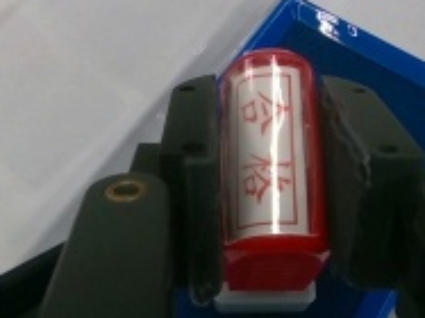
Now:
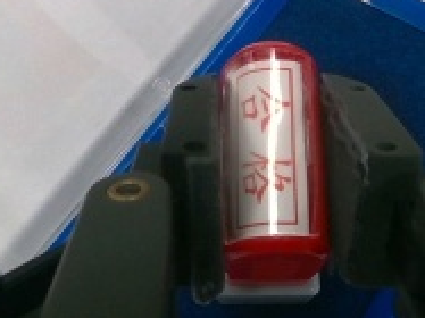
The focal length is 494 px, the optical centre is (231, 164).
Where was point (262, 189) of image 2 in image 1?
moved
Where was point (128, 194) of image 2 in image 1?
on the gripper
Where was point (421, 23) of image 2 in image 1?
[395, 67]
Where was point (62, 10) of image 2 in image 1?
[68, 43]
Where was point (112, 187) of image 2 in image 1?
on the gripper
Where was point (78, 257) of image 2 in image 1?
on the gripper
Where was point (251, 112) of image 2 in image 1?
moved
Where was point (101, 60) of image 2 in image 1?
[104, 91]
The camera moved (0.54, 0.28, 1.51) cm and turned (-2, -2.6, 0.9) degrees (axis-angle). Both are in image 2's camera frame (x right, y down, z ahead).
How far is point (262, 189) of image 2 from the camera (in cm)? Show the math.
Same point in image 1: it moved, so can't triangulate
Estimated depth ~ 9.9 cm
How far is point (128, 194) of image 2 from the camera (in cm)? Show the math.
Same point in image 1: it moves with the camera, so can't triangulate
Estimated depth ~ 8.1 cm
